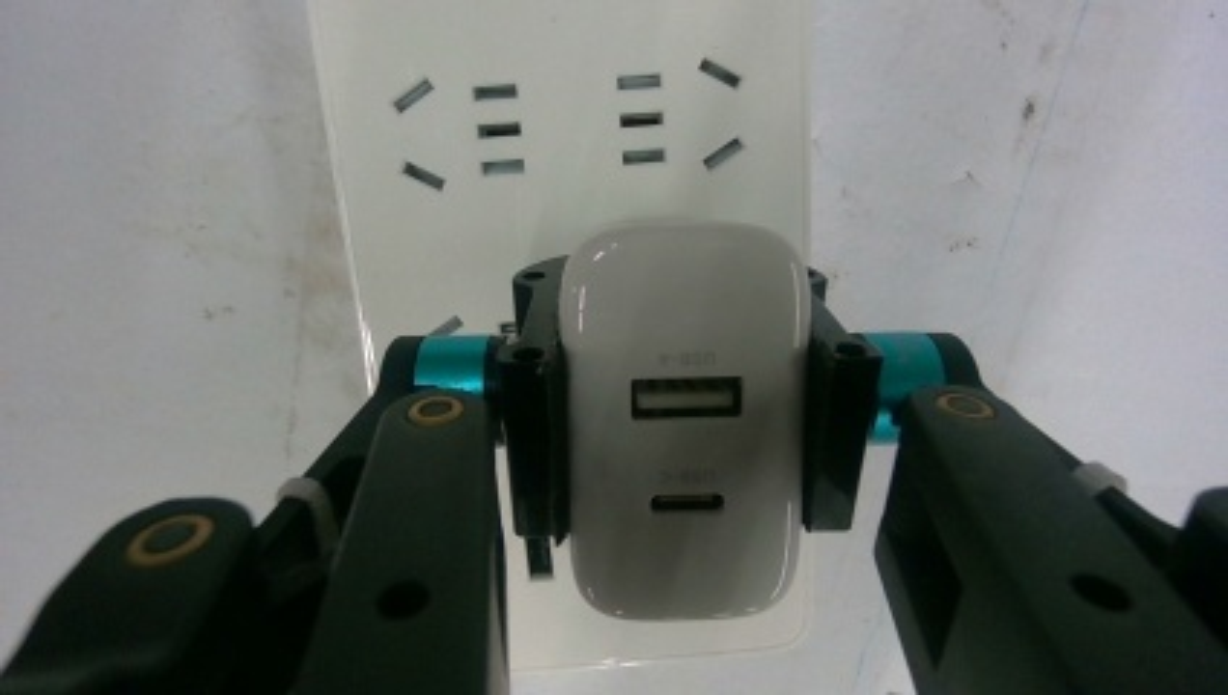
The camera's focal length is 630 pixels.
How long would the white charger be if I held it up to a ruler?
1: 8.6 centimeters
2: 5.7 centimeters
2
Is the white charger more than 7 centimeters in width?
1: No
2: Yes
1
